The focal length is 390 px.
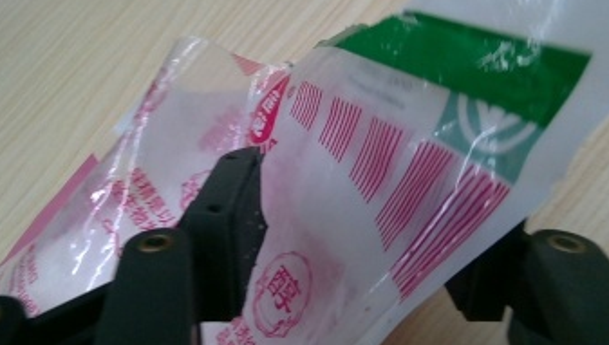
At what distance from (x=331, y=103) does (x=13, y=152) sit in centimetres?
23.6

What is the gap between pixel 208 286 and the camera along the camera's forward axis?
7.7cm

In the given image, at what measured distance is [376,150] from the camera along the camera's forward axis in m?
0.08

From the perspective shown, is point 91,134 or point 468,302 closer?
point 468,302

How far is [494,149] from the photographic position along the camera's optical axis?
2.70 inches

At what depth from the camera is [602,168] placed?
0.11 meters

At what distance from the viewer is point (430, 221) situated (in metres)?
0.07

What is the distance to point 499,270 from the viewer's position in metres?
0.07

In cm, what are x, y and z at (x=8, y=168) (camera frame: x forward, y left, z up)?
(23.6, 17.6, 0.2)

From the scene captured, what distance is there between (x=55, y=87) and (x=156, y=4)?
0.08m

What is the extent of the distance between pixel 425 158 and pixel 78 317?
6.7 centimetres

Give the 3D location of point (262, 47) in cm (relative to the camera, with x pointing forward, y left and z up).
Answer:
(19.3, 2.0, 6.1)

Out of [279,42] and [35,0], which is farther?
[35,0]

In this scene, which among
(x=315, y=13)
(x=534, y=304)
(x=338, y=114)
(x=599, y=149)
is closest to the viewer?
(x=534, y=304)

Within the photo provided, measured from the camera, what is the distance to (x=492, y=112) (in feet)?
0.23

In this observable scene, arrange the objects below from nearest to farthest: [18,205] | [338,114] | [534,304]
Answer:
[534,304]
[338,114]
[18,205]

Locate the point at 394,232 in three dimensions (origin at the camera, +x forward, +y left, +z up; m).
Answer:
(0.077, -0.018, -0.012)

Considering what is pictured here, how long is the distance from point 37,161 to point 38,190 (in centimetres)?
2.1

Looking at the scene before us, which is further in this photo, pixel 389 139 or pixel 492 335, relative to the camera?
pixel 492 335

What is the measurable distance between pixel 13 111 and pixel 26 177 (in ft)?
0.22

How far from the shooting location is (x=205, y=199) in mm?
80

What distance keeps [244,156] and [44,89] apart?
0.23m

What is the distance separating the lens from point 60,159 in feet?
0.72
